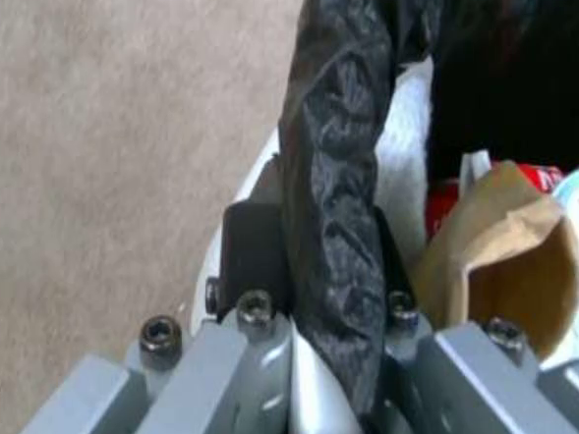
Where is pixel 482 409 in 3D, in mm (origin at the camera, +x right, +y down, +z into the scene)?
(30, 23, 79)

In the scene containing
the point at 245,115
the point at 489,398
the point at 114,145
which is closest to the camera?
the point at 489,398

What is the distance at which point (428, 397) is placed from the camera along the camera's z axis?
9.3 cm

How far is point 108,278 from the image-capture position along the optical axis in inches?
17.43

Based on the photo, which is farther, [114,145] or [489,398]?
[114,145]

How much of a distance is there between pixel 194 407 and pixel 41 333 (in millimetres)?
388

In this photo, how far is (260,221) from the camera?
0.385 ft

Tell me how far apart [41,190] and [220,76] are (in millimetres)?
236

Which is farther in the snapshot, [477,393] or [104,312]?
[104,312]

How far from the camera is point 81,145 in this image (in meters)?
0.474

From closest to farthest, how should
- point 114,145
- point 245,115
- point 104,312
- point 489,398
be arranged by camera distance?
point 489,398 < point 104,312 < point 114,145 < point 245,115

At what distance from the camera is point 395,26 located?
11.3 centimetres

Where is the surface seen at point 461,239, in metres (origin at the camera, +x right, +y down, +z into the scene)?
(0.048, 0.004, 0.139)

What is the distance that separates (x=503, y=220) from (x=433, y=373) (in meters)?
0.059

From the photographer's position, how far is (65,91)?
1.596ft

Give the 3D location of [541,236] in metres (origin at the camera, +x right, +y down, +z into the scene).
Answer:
(0.067, 0.004, 0.135)

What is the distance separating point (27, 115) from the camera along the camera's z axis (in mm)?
459

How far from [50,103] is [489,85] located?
422 mm

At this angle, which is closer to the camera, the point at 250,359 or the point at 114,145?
the point at 250,359

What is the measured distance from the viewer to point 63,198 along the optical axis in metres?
0.448

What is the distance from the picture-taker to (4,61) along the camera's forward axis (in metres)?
0.467

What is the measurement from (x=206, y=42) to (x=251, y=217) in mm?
513

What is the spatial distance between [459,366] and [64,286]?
1.349 feet
